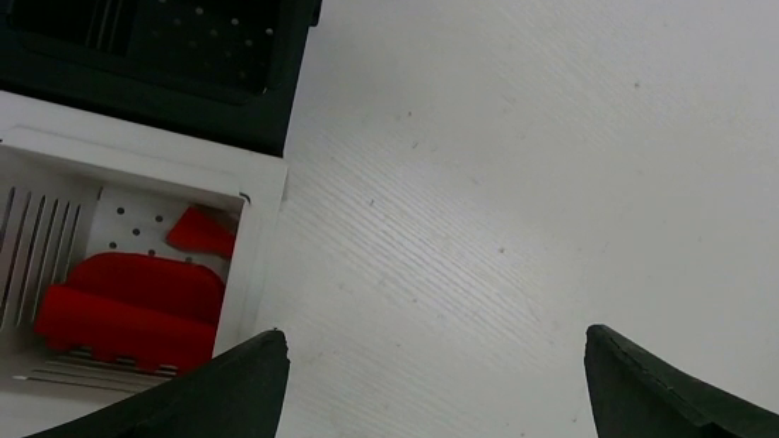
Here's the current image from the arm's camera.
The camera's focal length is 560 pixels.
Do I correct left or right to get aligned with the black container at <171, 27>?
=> left
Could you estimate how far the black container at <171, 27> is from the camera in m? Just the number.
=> 0.275
